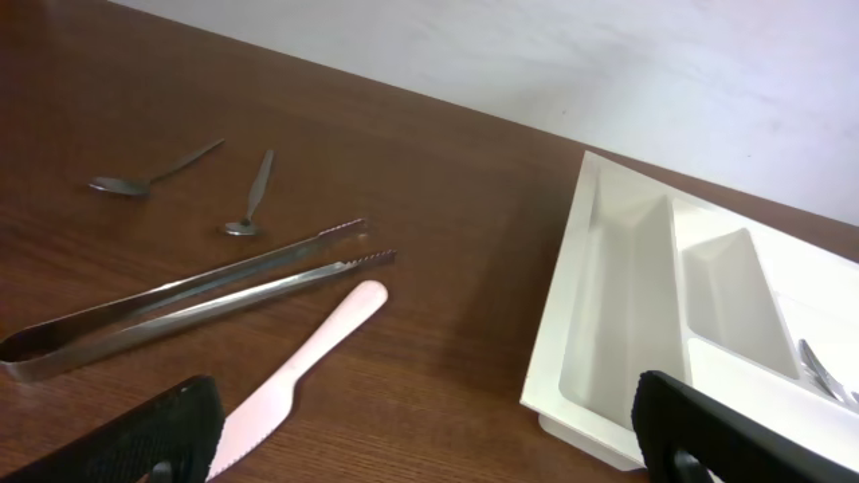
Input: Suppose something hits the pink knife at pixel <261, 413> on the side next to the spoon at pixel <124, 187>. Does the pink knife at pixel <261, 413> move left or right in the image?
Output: Right
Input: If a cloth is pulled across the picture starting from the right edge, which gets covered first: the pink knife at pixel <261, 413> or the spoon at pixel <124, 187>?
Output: The pink knife
